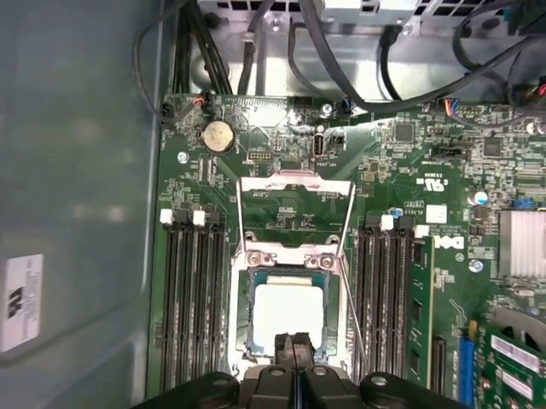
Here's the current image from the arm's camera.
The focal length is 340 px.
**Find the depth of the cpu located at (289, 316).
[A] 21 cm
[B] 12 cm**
A

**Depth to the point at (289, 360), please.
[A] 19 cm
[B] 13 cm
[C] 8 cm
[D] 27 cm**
B

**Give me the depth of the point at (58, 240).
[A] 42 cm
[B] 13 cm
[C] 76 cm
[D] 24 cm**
B

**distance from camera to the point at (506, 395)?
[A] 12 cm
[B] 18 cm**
B

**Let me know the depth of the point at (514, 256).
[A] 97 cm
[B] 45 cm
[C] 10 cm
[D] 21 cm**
D

